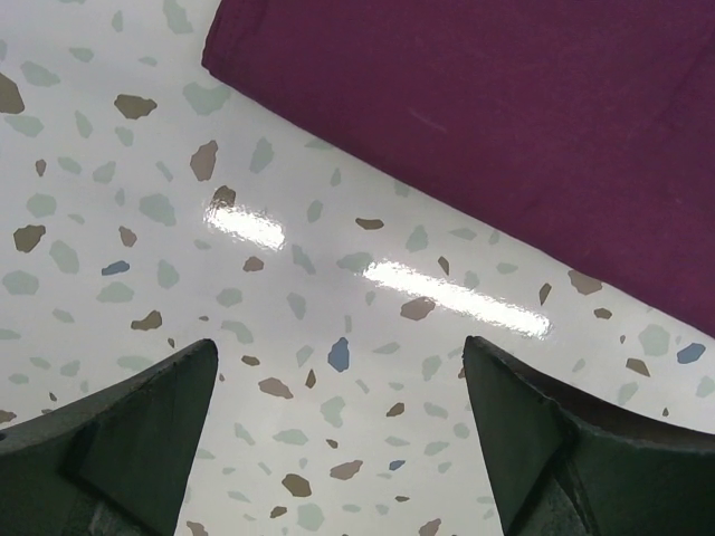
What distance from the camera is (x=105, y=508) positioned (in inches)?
3.22

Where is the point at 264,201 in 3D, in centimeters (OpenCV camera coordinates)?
(-5.1, -3.5, 21.9)

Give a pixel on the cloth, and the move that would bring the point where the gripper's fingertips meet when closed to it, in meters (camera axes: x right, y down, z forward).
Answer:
(504, 124), offset (0.074, -0.093, 0.055)

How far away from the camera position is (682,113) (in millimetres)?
200

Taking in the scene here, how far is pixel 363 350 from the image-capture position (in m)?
0.245

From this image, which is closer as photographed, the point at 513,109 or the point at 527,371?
the point at 527,371

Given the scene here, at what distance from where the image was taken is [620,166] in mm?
209

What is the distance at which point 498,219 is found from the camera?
0.219 metres

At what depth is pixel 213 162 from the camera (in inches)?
8.37

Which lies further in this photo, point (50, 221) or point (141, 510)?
point (50, 221)

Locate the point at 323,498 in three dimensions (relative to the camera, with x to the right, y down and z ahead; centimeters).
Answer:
(-2.7, 14.7, 28.0)

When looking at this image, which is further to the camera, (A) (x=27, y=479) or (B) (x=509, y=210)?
(B) (x=509, y=210)

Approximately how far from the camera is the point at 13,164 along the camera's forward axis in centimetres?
21.3

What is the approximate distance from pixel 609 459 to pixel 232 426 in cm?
23.9

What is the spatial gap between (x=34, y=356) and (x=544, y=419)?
0.916 feet

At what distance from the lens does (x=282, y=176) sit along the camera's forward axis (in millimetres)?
215

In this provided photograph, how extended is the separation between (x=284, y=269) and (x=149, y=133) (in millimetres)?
93

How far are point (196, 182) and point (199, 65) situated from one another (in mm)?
54
